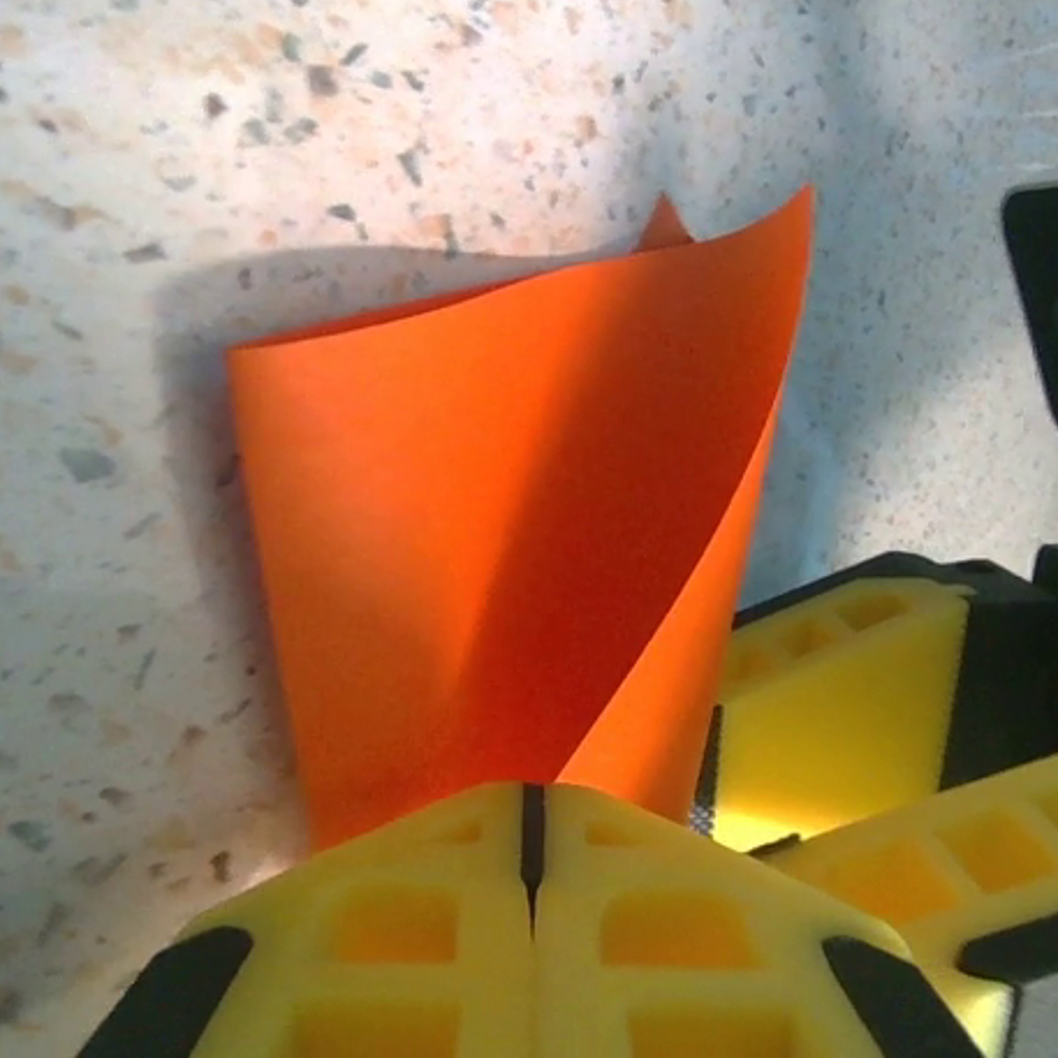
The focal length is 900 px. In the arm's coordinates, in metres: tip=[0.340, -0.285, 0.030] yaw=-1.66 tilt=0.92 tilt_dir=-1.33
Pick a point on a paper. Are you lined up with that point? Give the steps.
Paper: at (501, 526)
Spot straight below the gripper: (443, 789)
Error right in the image ≈ 0.011 m
Error up in the image ≈ 0.028 m
Image right, in the arm's axes = (cos(yaw), sin(yaw)) = (cos(-1.66), sin(-1.66)) = (-0.089, -0.996)
Image up, in the arm's axes = (-sin(yaw), cos(yaw)) = (0.996, -0.089)
Move = error right · image right + error up · image up = 0.011 · (-0.089, -0.996) + 0.028 · (0.996, -0.089) = (0.027, -0.013) m
New position = tip + move = (0.340, -0.285) + (0.027, -0.013) = (0.367, -0.298) m
Distance to move = √(0.027² + (-0.013)²) = 0.030 m
Lined up (within 0.02 m)? 0.030 ≥ 0.02, so no
